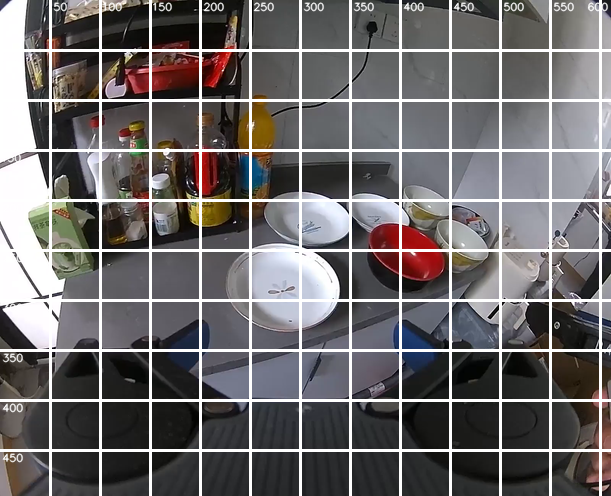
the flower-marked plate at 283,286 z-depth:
528 millimeters.
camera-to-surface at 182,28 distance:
415 millimeters.
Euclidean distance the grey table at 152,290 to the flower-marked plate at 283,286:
250 millimeters.
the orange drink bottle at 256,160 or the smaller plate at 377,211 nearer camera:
The orange drink bottle.
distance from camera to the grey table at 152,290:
476 millimeters.
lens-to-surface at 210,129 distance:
499 millimeters.
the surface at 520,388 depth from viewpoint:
53 millimeters.
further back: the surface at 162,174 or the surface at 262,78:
The surface at 262,78.
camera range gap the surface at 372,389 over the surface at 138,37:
694 millimeters.
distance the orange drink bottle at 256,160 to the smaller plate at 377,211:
379 millimeters.
